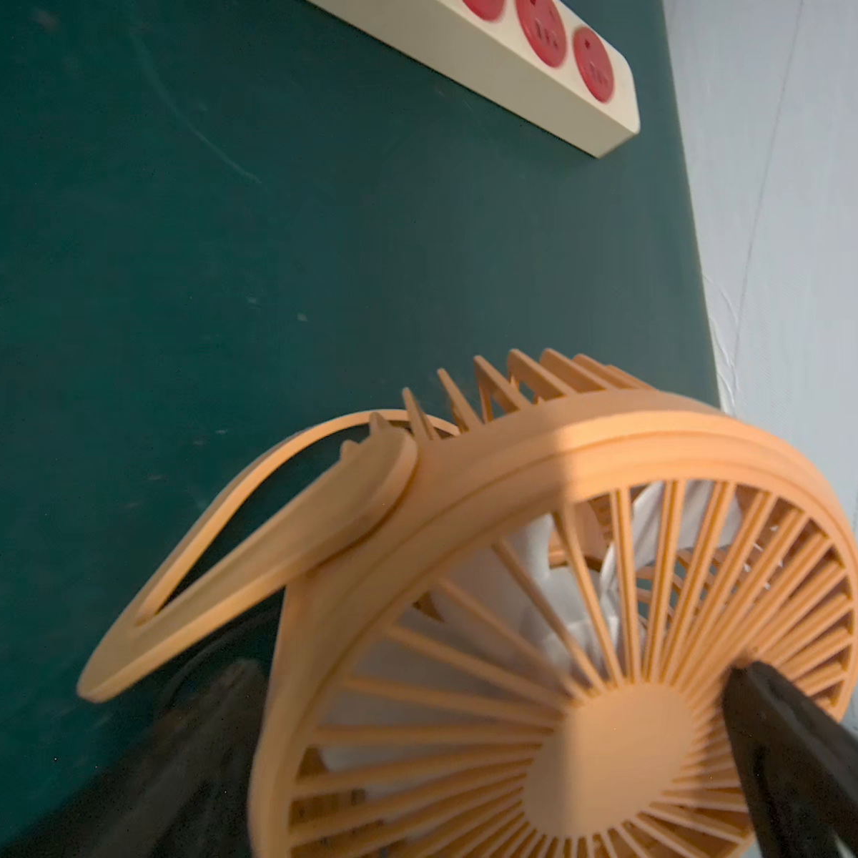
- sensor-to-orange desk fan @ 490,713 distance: 8.0 cm
